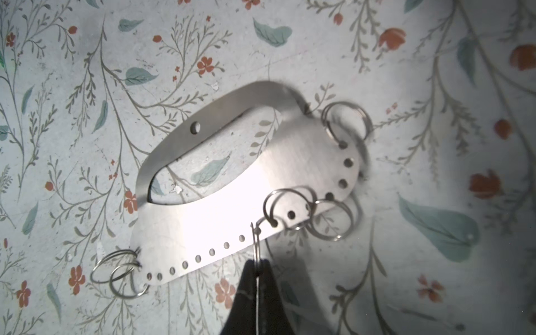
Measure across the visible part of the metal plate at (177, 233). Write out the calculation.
Actual size ~ 13.4 cm
Opposite edges: (138, 219), (324, 128)
Size in the image = sqrt((324 - 138)**2 + (219 - 128)**2) = 207 px
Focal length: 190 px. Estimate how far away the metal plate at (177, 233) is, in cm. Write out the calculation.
Depth = focal length * actual size / size in the image = 190 * 13.4 / 207 = 12.3 cm
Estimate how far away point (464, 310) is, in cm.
8.1
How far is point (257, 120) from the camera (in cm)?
11.5
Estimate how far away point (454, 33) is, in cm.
9.1
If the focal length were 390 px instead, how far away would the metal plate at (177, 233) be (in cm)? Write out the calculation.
Depth = focal length * actual size / size in the image = 390 * 13.4 / 207 = 25.2 cm
